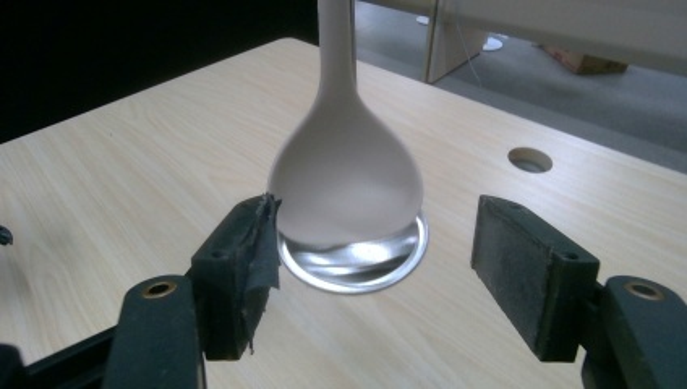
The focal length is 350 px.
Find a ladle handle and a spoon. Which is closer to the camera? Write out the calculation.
Ladle handle: at (337, 17), depth ≈ 16.8 cm
Spoon: at (344, 177), depth ≈ 20.1 cm
Compare the depths: 16.8 < 20.1
Closer: ladle handle
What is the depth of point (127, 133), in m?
0.486
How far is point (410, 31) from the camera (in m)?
2.606
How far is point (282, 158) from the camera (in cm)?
19.7
